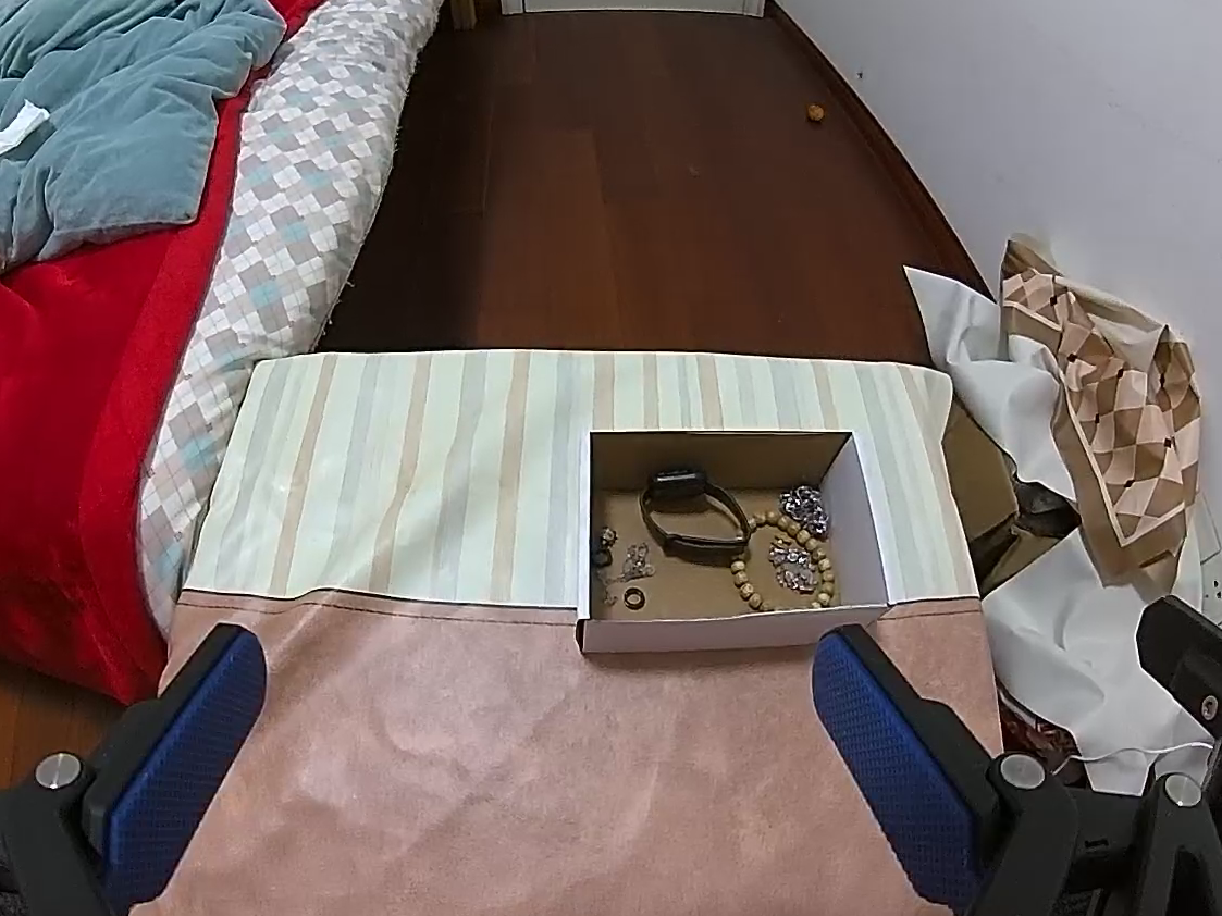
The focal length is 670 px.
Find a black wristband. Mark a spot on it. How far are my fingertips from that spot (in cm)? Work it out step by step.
Where the fingertips would meet: pixel (533, 608), depth: about 13.1 cm
Black wristband: pixel (671, 487), depth: about 43.3 cm
Ahead = object depth - fingertip depth = 43.3 - 13.1 = 30.2 cm
Right of the fingertips: about 9.0 cm
Down from the fingertips: about 0.1 cm
Total distance = sqrt(ahead^2 + right^2 + down^2) = sqrt(30.2^2 + 9.0^2 + 0.1^2) = 31.5 cm
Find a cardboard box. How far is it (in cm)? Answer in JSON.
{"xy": [756, 473], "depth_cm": 43.4}
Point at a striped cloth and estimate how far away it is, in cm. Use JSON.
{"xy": [369, 473], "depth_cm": 47.8}
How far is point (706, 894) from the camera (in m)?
0.308
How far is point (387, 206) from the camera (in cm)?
137.1
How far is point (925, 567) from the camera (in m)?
0.410
